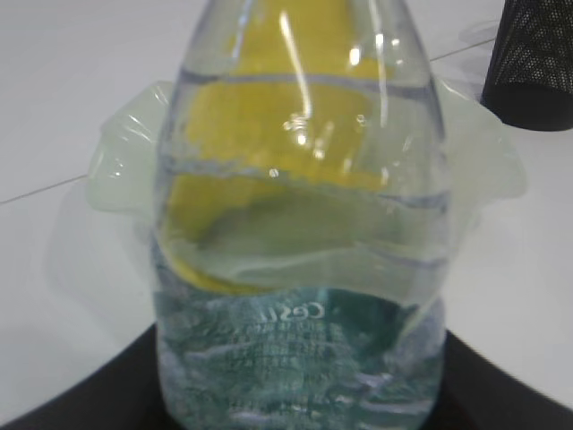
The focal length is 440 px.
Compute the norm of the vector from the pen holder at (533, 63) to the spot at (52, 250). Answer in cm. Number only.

34.9

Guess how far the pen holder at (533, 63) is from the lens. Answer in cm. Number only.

33.1

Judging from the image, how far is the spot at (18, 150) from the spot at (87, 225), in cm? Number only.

12.0

